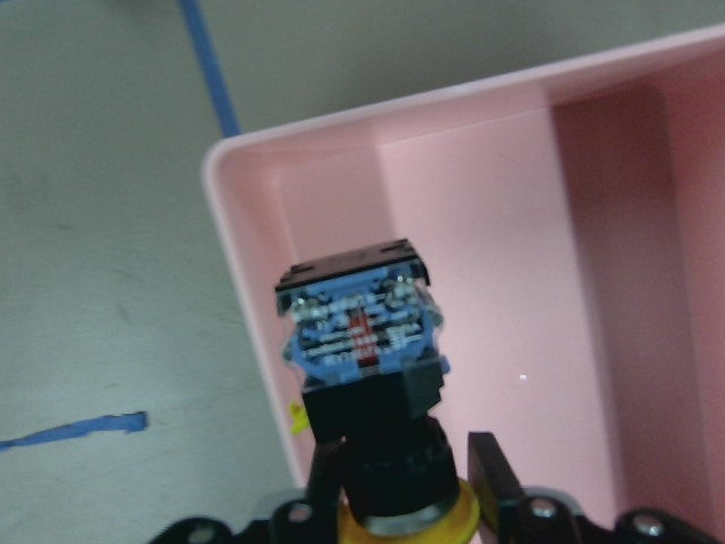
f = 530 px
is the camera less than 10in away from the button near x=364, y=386 Yes
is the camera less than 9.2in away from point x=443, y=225 No
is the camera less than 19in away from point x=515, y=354 Yes
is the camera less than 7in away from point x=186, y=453 No
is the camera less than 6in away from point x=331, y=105 No
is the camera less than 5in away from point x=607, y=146 No
